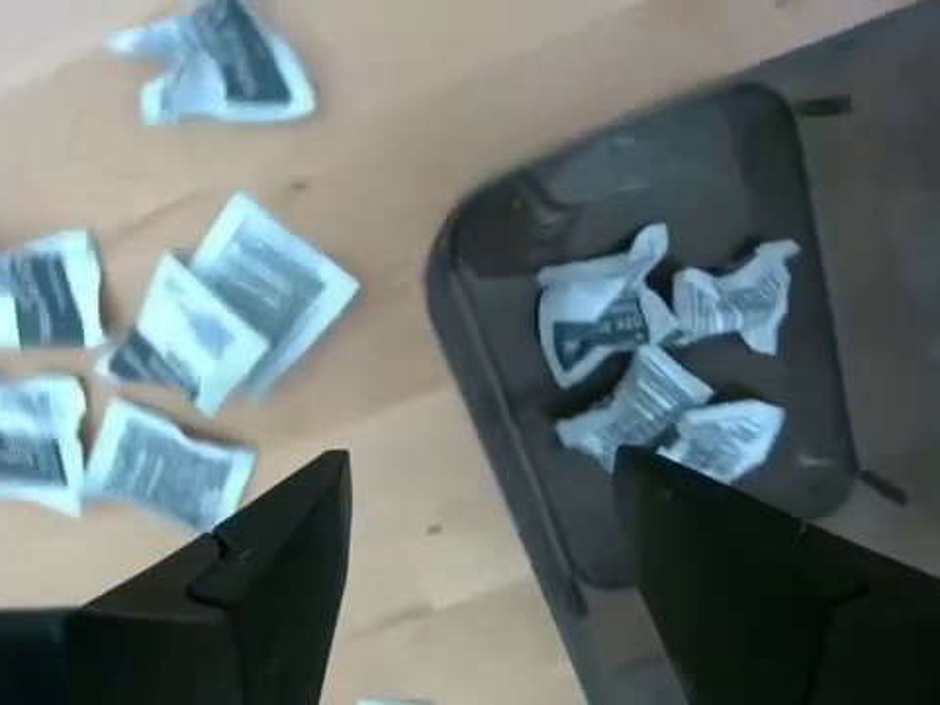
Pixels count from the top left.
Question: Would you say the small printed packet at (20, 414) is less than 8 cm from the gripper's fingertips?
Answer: nope

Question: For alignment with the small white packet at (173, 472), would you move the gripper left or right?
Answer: left

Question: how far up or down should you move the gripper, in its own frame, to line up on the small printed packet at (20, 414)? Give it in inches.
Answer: 1.5 down

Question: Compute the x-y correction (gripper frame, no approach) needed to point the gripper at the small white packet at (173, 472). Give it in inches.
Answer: 4.0 left, 2.5 down

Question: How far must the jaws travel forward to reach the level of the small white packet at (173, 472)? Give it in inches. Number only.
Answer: 4.2

